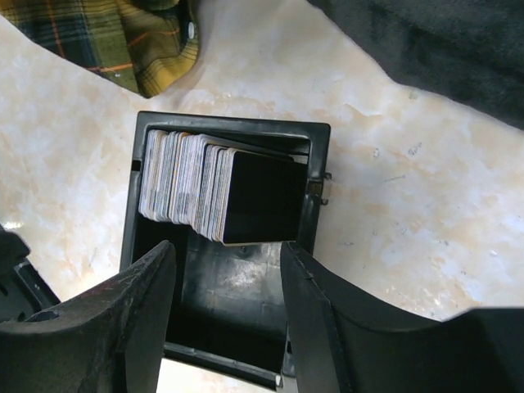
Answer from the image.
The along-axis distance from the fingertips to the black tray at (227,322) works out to 2.8 centimetres.
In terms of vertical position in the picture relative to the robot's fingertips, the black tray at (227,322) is further down.
